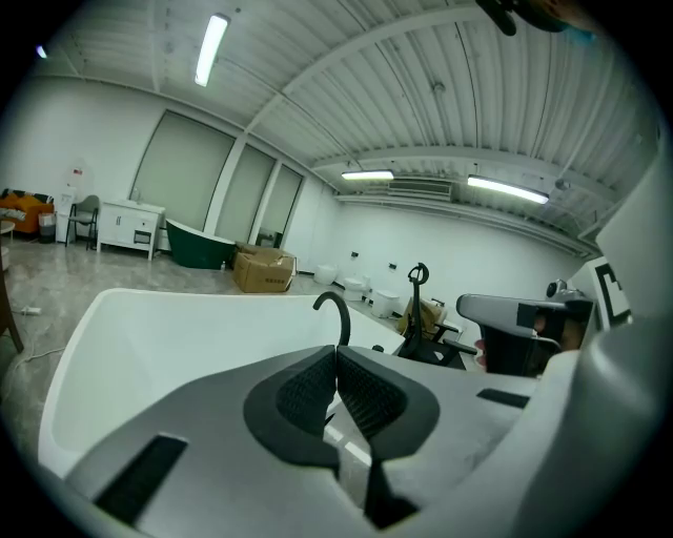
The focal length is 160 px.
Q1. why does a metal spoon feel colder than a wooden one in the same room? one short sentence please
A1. metal conducts heat away from your hand faster than wood does.

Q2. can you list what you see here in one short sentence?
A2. there's a white tub, a dark green tub, a cardboard box, some chairs, a white cabinet, toilets by the wall and ceiling lights.

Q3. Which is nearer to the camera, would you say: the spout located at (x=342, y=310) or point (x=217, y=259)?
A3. spout located at (x=342, y=310)

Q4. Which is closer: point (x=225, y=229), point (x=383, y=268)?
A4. point (x=225, y=229)

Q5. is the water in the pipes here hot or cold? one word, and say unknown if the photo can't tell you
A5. unknown

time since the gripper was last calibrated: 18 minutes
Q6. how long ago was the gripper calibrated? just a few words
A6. 18 minutes ago

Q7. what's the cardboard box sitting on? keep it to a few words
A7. on the floor

